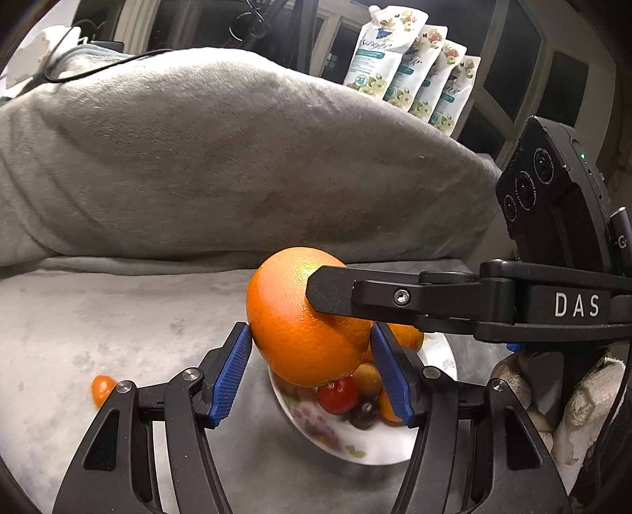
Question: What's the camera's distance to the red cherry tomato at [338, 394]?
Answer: 15.0 cm

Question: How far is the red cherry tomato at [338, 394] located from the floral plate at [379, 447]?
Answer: 5.3 cm

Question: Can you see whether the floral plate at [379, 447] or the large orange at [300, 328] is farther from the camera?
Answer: the floral plate

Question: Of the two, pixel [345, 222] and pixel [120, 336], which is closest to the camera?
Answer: pixel [120, 336]

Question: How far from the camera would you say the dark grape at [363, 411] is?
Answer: 15.2 cm

